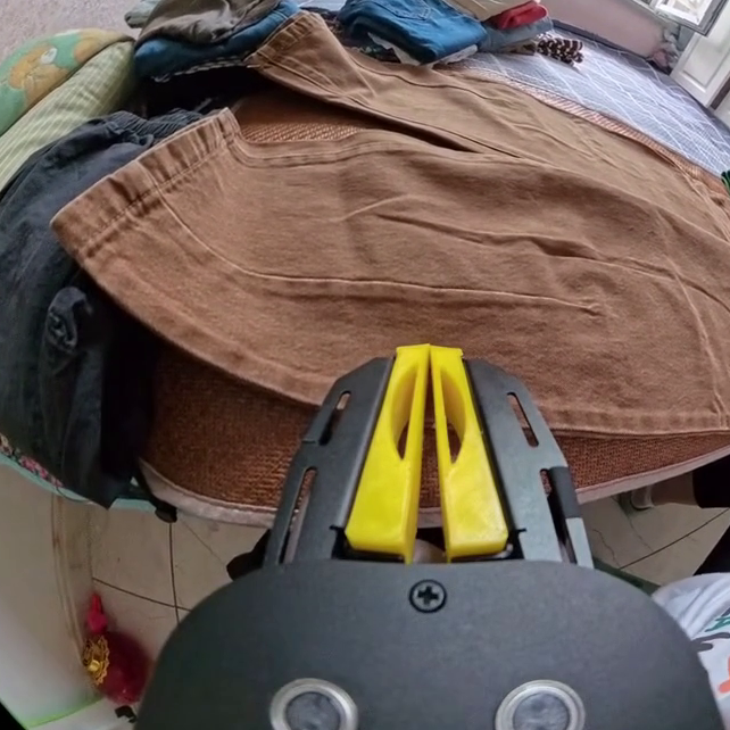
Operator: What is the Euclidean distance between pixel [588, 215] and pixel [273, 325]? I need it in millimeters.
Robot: Approximately 436 millimeters.
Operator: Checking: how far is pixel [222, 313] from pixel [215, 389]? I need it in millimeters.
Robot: I'd say 68 millimeters.
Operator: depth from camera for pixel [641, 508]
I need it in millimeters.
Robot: Its depth is about 870 millimeters.
